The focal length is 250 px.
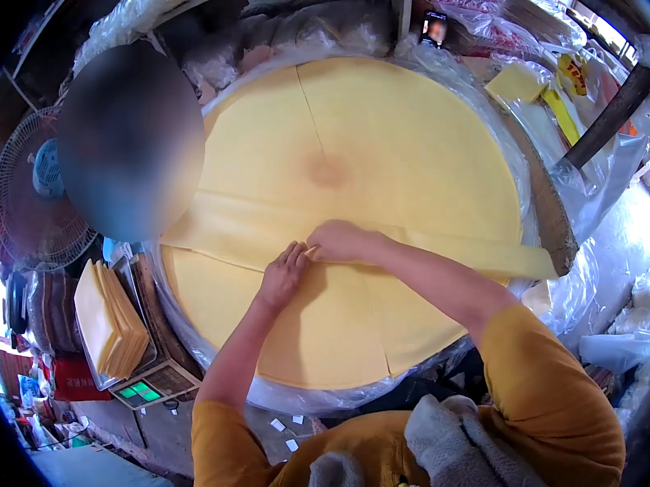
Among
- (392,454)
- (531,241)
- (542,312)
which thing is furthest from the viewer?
(542,312)

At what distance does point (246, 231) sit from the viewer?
0.502 metres

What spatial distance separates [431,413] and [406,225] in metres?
0.360

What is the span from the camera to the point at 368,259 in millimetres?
359

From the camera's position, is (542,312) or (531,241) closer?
(531,241)

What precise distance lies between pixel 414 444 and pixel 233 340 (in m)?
0.298

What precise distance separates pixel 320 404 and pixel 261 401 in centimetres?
10.9

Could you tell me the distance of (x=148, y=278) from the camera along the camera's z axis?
0.434 m

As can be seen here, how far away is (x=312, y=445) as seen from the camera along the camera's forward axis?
26.8cm

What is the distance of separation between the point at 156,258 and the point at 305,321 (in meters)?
0.365

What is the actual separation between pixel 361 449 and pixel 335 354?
20.0cm

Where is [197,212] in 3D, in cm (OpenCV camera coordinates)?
(-29.6, -7.1, 52.5)

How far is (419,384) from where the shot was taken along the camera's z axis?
0.389 metres

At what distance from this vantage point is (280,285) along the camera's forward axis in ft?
1.332

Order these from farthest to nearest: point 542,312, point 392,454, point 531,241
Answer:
point 542,312 > point 531,241 > point 392,454

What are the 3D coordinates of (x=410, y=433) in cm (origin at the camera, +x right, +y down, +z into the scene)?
(8.1, 19.3, 18.8)

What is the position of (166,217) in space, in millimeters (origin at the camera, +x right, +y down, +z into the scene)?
(-387, -61, 518)

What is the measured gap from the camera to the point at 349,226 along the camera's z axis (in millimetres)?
394

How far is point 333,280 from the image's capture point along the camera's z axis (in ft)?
1.541

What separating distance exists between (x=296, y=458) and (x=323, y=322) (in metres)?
0.255

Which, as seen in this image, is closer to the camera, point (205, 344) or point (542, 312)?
point (205, 344)

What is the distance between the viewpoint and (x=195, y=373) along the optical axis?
1.338ft
